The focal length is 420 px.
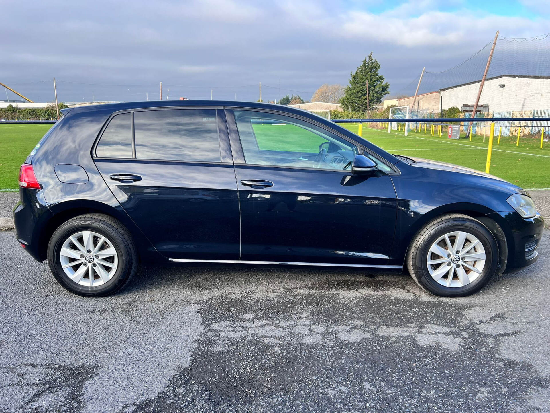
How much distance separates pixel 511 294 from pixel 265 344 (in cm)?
230

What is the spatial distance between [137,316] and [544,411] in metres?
2.71

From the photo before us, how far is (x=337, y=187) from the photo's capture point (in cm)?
344

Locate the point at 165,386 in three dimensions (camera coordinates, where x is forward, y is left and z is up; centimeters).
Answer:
(242, 63, -103)

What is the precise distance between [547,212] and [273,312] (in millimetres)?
4752

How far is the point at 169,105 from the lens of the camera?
366 centimetres

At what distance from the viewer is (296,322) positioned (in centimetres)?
318

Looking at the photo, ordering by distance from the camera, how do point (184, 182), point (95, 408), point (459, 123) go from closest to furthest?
point (95, 408) → point (184, 182) → point (459, 123)

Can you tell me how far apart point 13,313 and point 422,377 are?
9.99ft

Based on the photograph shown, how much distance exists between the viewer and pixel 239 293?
3703 millimetres

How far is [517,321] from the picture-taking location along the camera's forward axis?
3.19m

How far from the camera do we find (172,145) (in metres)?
3.56

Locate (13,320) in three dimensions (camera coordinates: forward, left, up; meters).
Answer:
(3.20, 1.98, -0.86)

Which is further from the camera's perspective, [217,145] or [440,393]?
[217,145]

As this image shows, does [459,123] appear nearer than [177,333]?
No

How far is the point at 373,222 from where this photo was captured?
3488 mm

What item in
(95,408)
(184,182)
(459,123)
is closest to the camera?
(95,408)

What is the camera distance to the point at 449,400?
230cm

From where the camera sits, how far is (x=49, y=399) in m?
2.30

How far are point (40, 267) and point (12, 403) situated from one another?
229 centimetres

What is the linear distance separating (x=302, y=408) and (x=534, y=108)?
4845 cm

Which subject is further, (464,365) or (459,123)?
(459,123)

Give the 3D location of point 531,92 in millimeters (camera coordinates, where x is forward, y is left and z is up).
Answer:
(43031, -26137, 11602)
